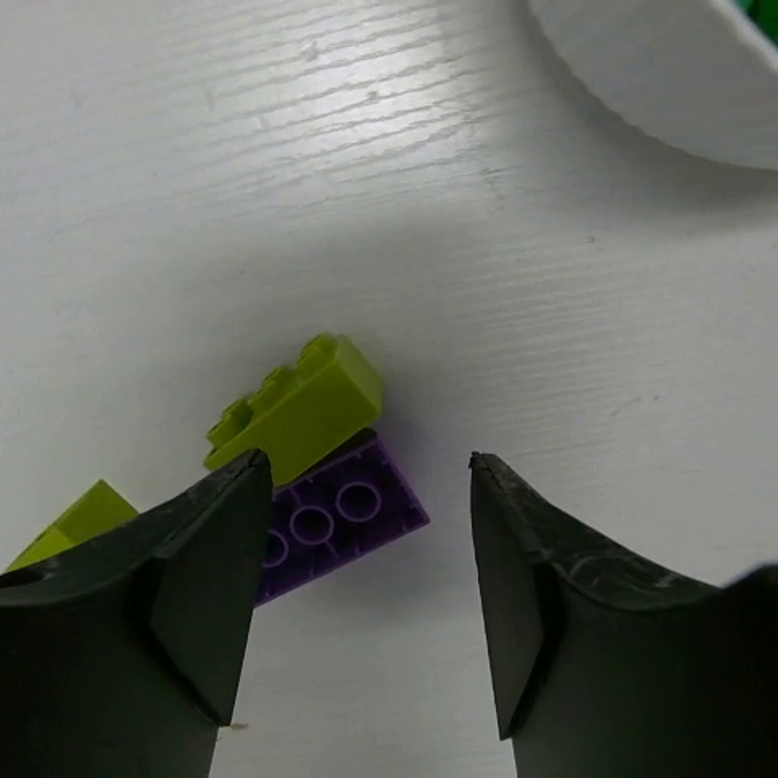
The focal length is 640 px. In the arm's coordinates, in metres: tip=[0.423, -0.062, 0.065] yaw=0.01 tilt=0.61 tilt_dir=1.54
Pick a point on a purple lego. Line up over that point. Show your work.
Purple lego: at (347, 503)
Where the gripper would land: (370, 428)
Offset right in the image ≈ -0.007 m
Offset up in the image ≈ -0.025 m
Image right, in the arm's axes = (cos(yaw), sin(yaw)) = (cos(0.01), sin(0.01)) = (1.000, 0.010)
Image up, in the arm's axes = (-sin(yaw), cos(yaw)) = (-0.010, 1.000)
Move = offset right × image right + offset up × image up = -0.007 × (1.000, 0.010) + (-0.025) × (-0.010, 1.000) = (-0.007, -0.025) m
Goal = tip + move = (0.423, -0.062) + (-0.007, -0.025) = (0.416, -0.087) m
Distance to move = √((-0.007)² + (-0.025)²) = 0.026 m
Lined up already (within 0.02 m)? 0.026 ≥ 0.02, so no
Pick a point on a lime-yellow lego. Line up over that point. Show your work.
Lime-yellow lego: at (299, 406)
Where the gripper would land: (370, 428)
Offset right in the image ≈ -0.018 m
Offset up in the image ≈ 0.009 m
Image right, in the arm's axes = (cos(yaw), sin(yaw)) = (cos(0.01), sin(0.01)) = (1.000, 0.010)
Image up, in the arm's axes = (-sin(yaw), cos(yaw)) = (-0.010, 1.000)
Move = offset right × image right + offset up × image up = -0.018 × (1.000, 0.010) + 0.009 × (-0.010, 1.000) = (-0.018, 0.009) m
Goal = tip + move = (0.423, -0.062) + (-0.018, 0.009) = (0.405, -0.053) m
Distance to move = √((-0.018)² + 0.009²) = 0.02012 m
Lined up already (within 0.02 m)? 0.02012 ≥ 0.02, so no
